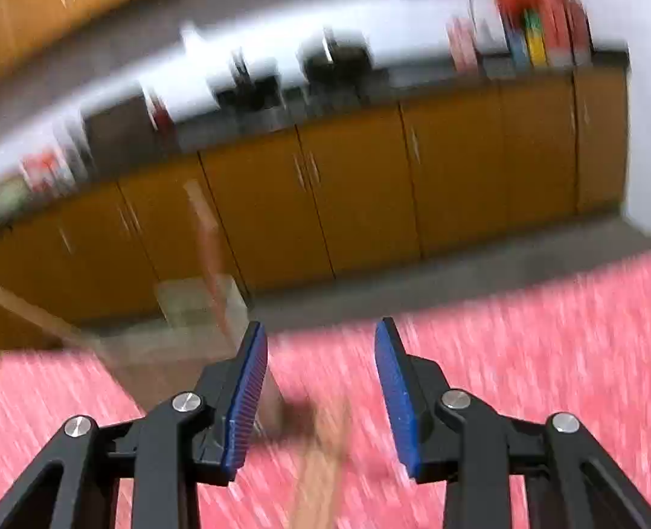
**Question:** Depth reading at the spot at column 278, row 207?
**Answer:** 1.40m.

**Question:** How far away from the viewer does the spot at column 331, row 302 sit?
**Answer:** 1.53m.

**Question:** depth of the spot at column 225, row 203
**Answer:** 1.38m.

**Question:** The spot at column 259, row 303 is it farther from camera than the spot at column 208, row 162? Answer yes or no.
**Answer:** Yes.

